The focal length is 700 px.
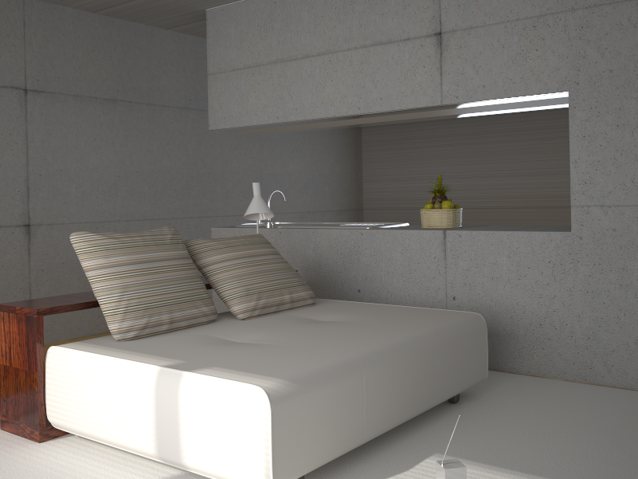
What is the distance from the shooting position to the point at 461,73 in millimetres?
5205

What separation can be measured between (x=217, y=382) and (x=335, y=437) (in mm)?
615

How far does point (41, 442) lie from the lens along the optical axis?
3.81 m

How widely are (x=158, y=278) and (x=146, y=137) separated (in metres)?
3.57

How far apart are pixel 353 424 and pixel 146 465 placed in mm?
1037

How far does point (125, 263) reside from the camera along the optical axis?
158 inches

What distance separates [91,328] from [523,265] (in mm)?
4138

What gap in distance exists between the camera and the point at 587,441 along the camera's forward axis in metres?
3.71

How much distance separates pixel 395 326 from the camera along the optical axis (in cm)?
417

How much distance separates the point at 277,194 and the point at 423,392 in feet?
17.9

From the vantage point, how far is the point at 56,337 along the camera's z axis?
6540 mm

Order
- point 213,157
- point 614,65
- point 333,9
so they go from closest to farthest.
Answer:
point 614,65 < point 333,9 < point 213,157

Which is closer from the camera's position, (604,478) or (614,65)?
(604,478)

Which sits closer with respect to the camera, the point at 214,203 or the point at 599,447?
the point at 599,447

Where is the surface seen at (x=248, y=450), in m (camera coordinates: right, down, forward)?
(-0.29, 0.86, 2.91)

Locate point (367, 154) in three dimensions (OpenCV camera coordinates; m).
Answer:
(0.73, -1.29, 10.57)

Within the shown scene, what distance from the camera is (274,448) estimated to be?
9.46ft

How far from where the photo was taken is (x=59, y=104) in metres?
6.48

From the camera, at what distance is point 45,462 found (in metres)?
3.52

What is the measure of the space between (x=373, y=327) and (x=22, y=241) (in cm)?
367

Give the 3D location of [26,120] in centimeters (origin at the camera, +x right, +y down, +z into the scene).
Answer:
(-263, -107, 622)

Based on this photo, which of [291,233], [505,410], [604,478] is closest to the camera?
[604,478]

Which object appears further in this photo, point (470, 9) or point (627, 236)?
point (470, 9)
